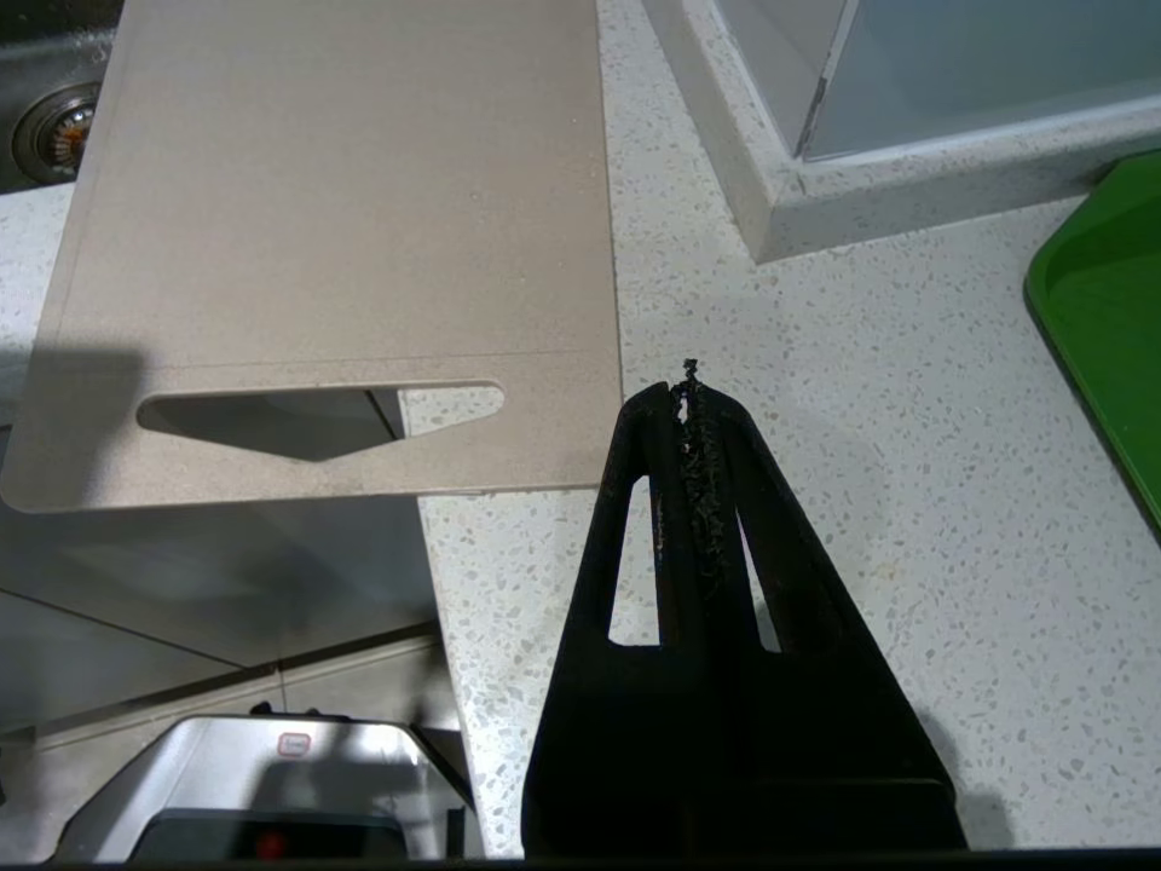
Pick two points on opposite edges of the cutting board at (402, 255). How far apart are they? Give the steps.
Actual size: about 25.0 cm
Endpoints: (58, 255), (611, 255)
Apparent size = 611 - 58 = 553 px
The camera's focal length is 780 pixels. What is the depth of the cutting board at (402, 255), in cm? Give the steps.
Distance from the camera = focal length * actual size / apparent size = 780 * 25.0 / 553 = 35.3 cm
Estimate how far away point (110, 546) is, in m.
0.54
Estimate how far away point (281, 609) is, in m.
0.80
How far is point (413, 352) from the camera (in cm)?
32.8
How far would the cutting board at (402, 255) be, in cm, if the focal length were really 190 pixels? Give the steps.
Distance from the camera = focal length * actual size / apparent size = 190 * 25.0 / 553 = 8.6 cm
